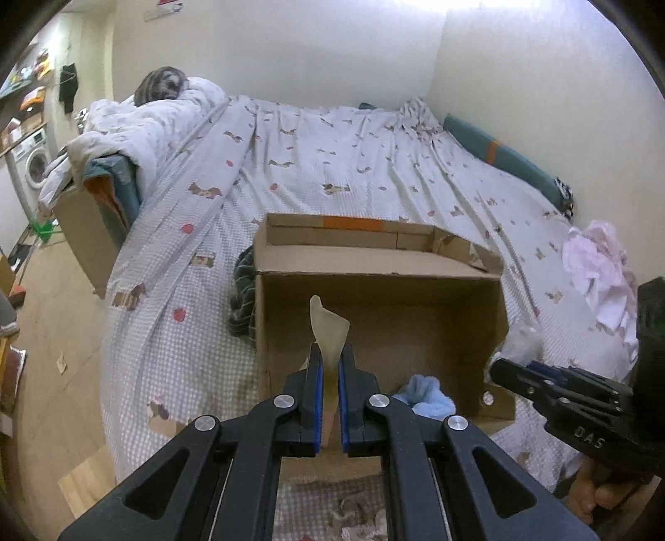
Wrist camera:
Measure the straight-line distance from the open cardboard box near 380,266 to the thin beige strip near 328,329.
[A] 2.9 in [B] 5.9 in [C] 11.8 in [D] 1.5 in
B
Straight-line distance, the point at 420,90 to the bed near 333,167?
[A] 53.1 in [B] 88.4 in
A
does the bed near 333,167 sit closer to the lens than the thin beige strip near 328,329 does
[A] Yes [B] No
B
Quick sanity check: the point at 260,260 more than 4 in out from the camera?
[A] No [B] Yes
B
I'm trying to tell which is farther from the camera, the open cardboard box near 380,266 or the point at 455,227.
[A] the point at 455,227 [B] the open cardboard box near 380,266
A
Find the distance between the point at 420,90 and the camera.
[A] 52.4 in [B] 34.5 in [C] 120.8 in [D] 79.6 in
A
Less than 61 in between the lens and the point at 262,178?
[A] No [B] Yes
B
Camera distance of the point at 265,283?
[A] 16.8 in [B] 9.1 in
B
